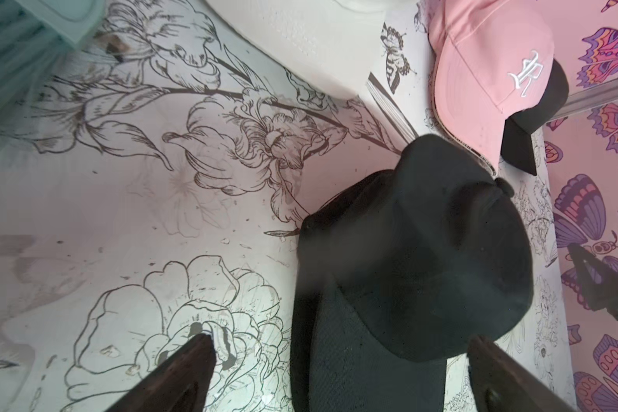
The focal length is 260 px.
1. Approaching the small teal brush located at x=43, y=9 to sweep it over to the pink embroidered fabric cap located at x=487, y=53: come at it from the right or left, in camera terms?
Left.
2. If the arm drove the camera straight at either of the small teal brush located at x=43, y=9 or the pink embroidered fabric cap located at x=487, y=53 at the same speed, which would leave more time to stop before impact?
The pink embroidered fabric cap.
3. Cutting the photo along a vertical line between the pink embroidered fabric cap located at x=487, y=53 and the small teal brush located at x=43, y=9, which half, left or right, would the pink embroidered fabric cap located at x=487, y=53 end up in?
Right.
